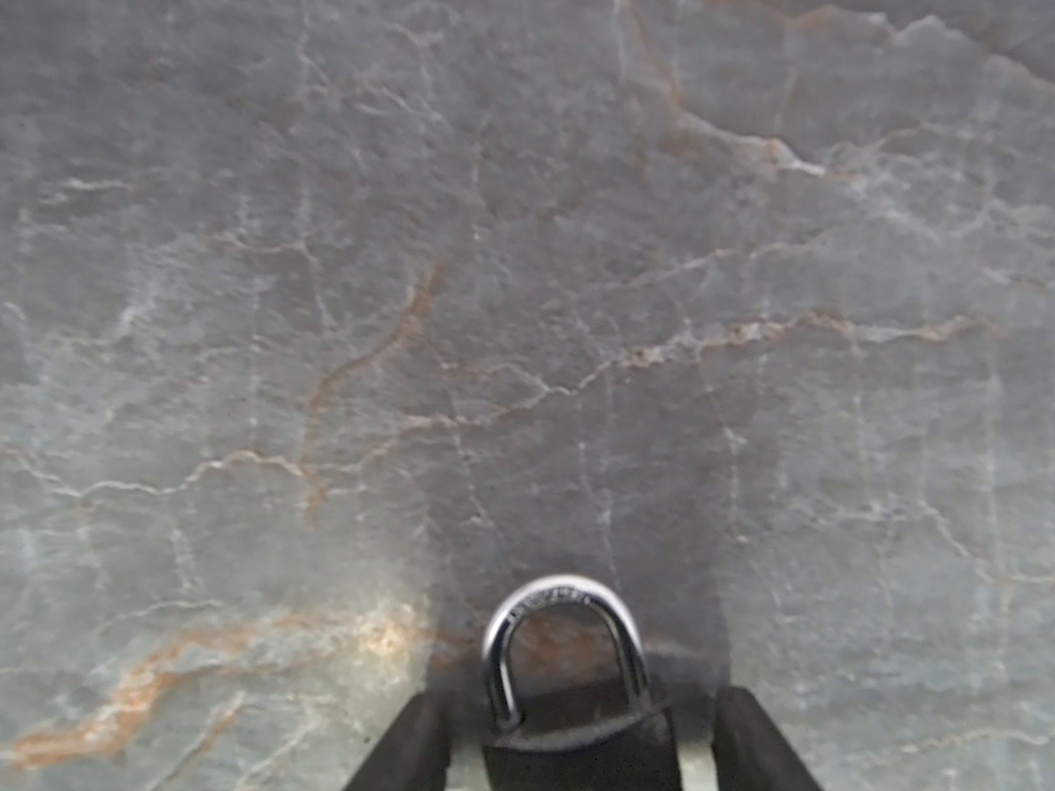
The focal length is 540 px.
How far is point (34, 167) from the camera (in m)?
0.083
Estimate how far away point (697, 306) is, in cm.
8.9
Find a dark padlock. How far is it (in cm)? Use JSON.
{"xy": [585, 778], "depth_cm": 8.6}
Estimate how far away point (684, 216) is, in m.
0.086
